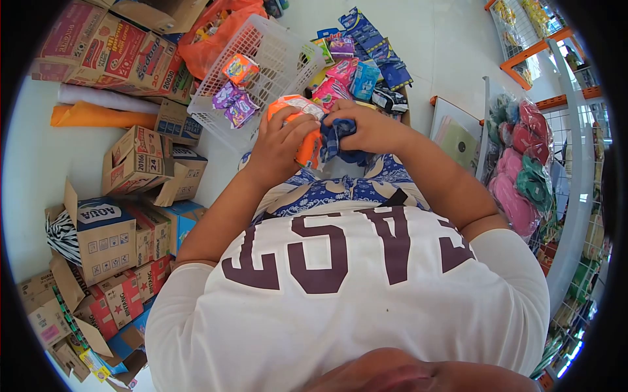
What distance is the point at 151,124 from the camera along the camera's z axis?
2.325ft

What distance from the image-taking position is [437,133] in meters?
0.87

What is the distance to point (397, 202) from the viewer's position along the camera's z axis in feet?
1.05

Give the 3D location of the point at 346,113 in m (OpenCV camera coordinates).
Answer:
(0.053, -0.121, 0.281)

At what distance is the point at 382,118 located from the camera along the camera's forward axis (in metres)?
0.25

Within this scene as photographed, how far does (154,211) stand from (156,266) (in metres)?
0.32

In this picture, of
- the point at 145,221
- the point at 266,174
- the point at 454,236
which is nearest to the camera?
the point at 454,236

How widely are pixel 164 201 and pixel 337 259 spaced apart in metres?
1.01

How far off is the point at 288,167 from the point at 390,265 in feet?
0.75

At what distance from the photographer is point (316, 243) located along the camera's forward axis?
175 millimetres

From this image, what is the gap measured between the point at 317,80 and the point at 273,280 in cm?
77.2

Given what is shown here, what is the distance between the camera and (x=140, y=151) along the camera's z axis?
0.57 metres

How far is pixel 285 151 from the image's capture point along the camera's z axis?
298mm

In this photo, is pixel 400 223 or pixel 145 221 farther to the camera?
pixel 145 221

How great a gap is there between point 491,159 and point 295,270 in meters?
0.70

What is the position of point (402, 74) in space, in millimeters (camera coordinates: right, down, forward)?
(350, -459, 607)

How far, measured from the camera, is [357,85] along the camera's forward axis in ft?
2.05

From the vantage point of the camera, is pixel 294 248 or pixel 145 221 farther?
pixel 145 221

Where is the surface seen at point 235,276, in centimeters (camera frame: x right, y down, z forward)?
(-7.2, 7.7, 17.0)

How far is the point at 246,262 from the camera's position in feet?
0.58

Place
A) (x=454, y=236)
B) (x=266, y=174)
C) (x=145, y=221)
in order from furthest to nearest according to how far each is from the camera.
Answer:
1. (x=145, y=221)
2. (x=266, y=174)
3. (x=454, y=236)

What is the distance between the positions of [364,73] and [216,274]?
70.3 centimetres
